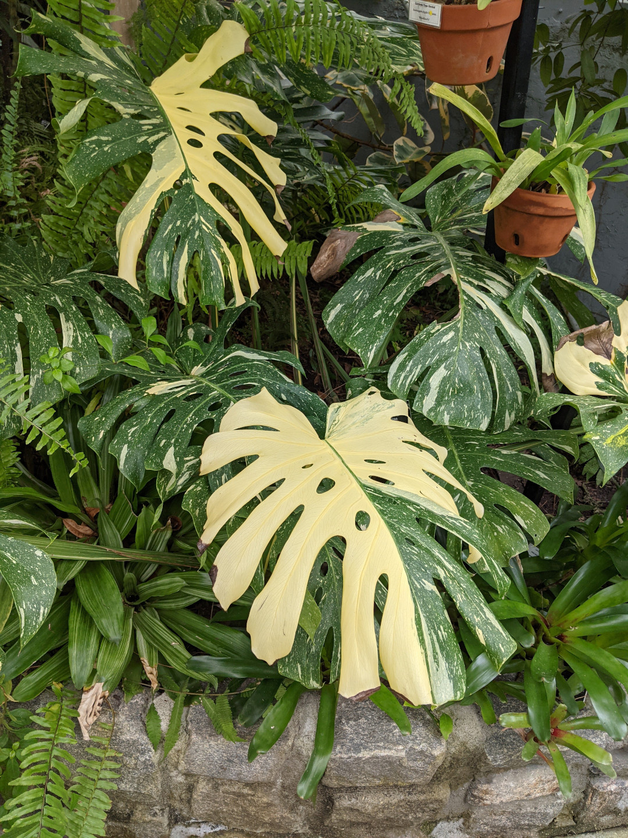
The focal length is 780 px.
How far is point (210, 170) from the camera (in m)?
1.116
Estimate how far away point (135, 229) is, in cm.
105.1
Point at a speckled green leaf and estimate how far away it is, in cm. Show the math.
Location: (170, 155)
Edge pixels: (34, 11), (253, 291)
Apparent size = √((253 - 34)² + (291 - 11)²) = 355 px
Physical size ≈ 49.9 cm
Depth = focal length × physical size / apparent size = 780 × 49.9 / 355 = 109.6 cm
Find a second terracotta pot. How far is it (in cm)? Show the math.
Location: (534, 222)
Edge pixels: (495, 232), (592, 196)
Apparent size = √((592 - 495)² + (232 - 196)²) = 103 px
Physical size ≈ 15.2 cm
Depth = focal length × physical size / apparent size = 780 × 15.2 / 103 = 115.1 cm
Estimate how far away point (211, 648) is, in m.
1.274
